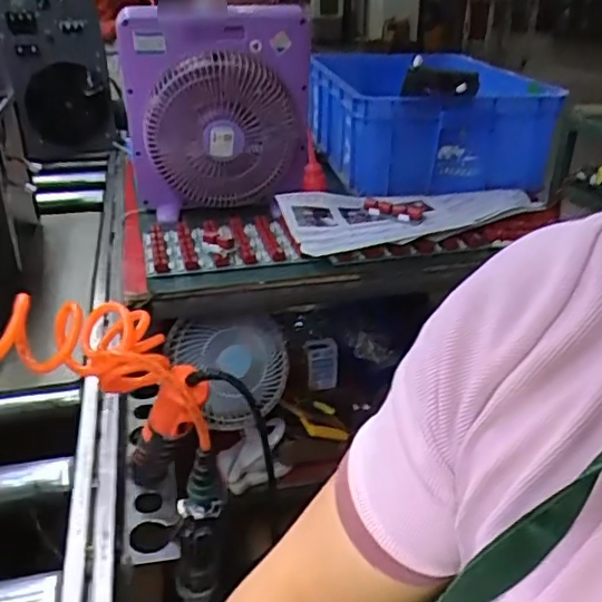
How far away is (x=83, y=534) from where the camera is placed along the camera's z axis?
0.58 metres

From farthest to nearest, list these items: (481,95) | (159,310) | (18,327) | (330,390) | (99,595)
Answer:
(330,390) > (481,95) > (159,310) > (99,595) > (18,327)

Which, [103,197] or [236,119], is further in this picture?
[103,197]

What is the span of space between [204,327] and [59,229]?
37.6 centimetres

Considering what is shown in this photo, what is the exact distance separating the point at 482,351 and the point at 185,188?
3.206 feet

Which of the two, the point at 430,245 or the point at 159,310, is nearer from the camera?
the point at 159,310

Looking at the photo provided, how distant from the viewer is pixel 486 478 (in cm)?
23.7

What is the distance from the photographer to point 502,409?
23.5 cm

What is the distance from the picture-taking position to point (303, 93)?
1.24 metres

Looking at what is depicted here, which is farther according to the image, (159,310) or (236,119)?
(236,119)

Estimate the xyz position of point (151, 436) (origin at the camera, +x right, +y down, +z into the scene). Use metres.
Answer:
(-0.140, 0.126, 0.599)

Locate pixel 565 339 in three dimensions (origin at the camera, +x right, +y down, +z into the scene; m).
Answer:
(0.093, 0.014, 0.227)

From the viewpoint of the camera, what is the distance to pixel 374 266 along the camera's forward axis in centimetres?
101.7

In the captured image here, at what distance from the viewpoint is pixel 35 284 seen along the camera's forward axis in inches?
38.74

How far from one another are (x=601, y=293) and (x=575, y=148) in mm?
1051

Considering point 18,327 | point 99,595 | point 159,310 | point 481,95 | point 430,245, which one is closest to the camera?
point 18,327

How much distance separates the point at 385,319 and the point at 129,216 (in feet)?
2.09

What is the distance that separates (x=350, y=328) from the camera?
1459 mm

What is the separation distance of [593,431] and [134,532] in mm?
502

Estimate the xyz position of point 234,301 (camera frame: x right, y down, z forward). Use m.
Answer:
(-0.102, 0.001, 0.986)

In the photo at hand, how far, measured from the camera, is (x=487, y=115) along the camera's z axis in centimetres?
124.2

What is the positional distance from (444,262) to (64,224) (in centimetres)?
69.4

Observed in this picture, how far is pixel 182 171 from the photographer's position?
111.7 centimetres
